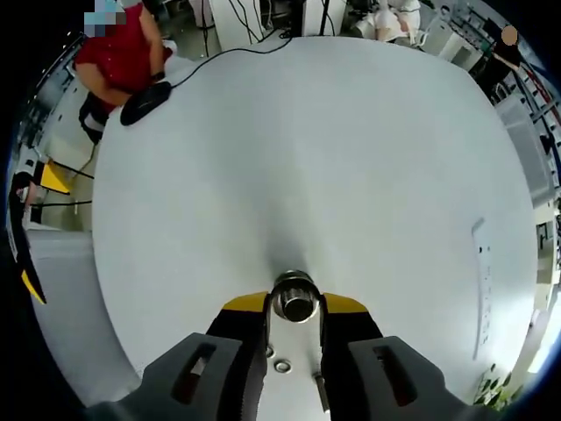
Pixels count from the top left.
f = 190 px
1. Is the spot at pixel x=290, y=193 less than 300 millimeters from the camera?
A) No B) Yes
B
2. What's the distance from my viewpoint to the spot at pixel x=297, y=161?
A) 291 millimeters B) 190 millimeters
B
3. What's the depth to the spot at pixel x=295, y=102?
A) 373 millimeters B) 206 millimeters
B
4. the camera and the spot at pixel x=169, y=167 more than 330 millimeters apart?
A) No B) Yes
A
